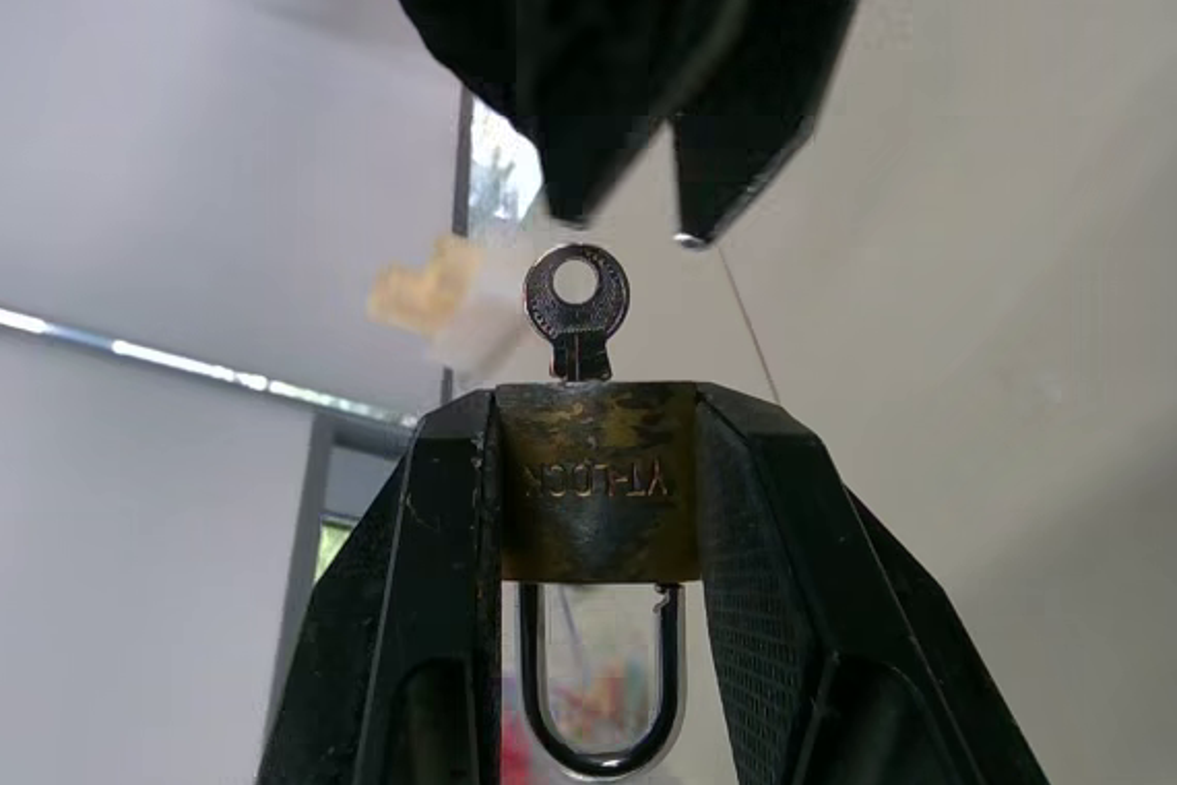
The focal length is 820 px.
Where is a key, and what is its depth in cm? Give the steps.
Location: (575, 304)
Endpoints: (527, 312), (626, 312)
Span in pixels = 626 - 527 = 99 px
Actual span ≈ 1.4 cm
Distance = focal length · actual span / span in pixels = 820 · 1.4 / 99 = 11.6 cm
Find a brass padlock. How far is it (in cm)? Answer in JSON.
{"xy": [595, 507], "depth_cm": 9.3}
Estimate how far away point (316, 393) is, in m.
1.024
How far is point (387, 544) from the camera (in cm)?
7.0
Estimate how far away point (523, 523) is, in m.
0.094
